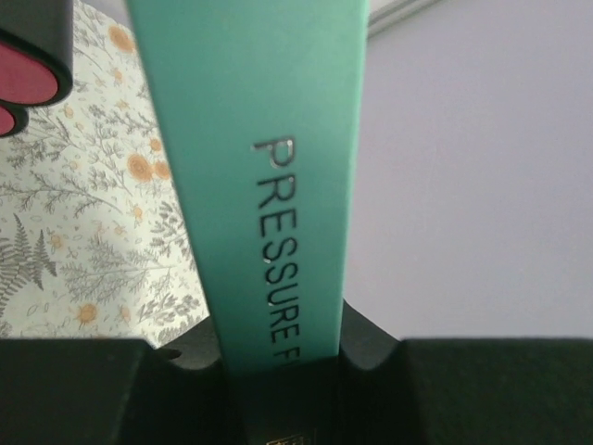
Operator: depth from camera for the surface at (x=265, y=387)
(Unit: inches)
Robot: Approximately 3.1in.
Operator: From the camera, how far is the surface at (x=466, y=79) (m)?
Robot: About 0.646m.
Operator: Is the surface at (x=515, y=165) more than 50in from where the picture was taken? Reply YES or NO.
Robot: NO
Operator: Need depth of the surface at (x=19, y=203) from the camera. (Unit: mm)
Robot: That's 389mm.
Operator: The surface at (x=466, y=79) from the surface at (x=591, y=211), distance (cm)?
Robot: ~27.4cm
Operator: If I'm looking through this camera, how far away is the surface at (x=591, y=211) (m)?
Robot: That's 0.554m.
